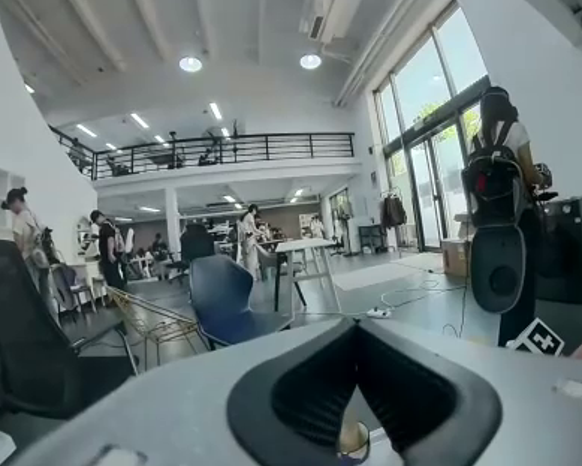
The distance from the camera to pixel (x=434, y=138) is 3478 millimeters.
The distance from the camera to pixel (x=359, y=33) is 4057 millimeters.
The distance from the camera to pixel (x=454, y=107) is 2715 millimeters.
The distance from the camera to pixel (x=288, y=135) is 6123 millimeters.
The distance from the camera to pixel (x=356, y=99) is 5643 millimeters.
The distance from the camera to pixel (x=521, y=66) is 1260 millimeters.
